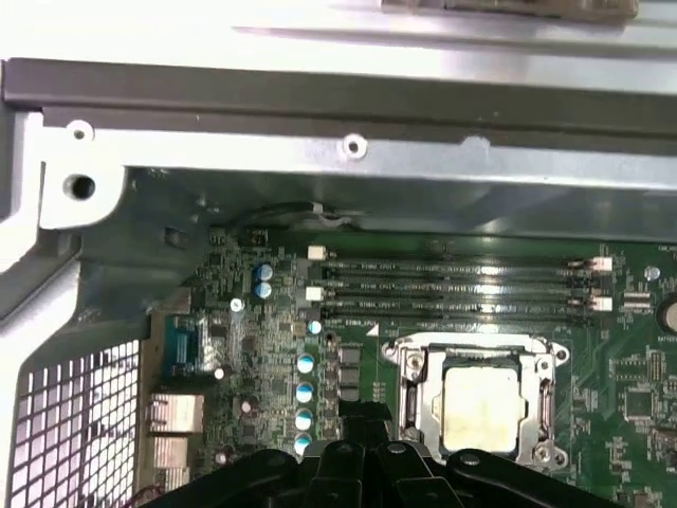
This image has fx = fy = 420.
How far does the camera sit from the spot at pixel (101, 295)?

Relative to the camera, the spot at pixel (101, 295) sits at a depth of 10.4 cm.

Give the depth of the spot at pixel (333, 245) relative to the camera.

The depth of the spot at pixel (333, 245) is 22.7 cm.

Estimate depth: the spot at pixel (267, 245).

In camera coordinates, the spot at pixel (267, 245) has a depth of 22.7 cm.

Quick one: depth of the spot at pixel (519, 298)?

The camera is separated from the spot at pixel (519, 298) by 22.8 cm.

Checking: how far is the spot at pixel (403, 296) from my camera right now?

The spot at pixel (403, 296) sits 22.6 cm from the camera.

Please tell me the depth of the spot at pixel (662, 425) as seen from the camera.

The depth of the spot at pixel (662, 425) is 23.0 cm.

